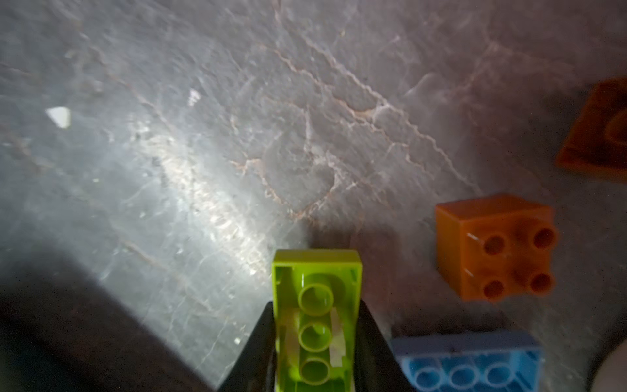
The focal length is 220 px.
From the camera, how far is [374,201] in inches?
3.82

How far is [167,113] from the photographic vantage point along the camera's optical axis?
0.301 feet

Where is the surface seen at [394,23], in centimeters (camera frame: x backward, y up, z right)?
(-8.2, 5.8, 3.2)

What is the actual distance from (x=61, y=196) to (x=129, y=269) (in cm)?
4.3

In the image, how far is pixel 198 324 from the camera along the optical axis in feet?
0.373

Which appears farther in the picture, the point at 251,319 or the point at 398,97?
the point at 251,319

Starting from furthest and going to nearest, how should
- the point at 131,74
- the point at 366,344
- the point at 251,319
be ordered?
the point at 251,319 → the point at 131,74 → the point at 366,344

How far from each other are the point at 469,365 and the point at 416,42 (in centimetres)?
13.2

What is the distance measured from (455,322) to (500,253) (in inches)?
2.07

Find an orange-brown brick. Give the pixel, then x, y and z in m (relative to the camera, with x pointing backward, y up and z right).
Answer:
[495, 247], at (-0.078, -0.019, 0.066)

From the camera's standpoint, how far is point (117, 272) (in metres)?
0.109

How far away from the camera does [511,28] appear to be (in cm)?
8.1

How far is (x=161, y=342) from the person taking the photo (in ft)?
0.383

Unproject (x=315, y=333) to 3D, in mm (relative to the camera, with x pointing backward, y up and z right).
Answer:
(-85, -52, 2)

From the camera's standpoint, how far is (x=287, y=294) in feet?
0.282

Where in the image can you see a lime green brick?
[317, 326]

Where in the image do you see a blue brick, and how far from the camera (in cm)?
(475, 363), 10.2 cm

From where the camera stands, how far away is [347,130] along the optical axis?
9.1 cm

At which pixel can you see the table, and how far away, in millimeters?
[237,136], 93 millimeters

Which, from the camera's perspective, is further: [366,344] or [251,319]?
[251,319]

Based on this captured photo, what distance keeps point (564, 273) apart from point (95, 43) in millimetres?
223
